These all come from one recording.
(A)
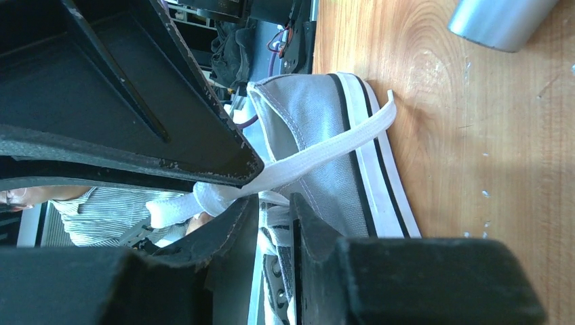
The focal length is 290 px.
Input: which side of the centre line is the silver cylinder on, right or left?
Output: Right
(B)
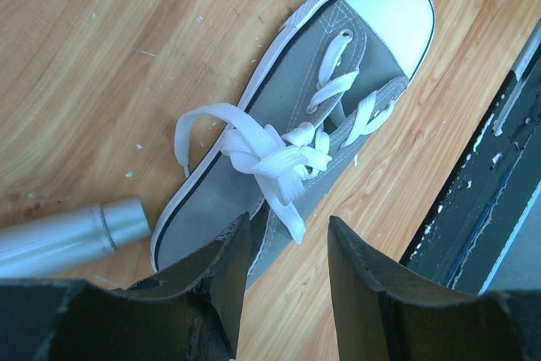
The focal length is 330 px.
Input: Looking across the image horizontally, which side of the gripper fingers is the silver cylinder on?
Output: Left
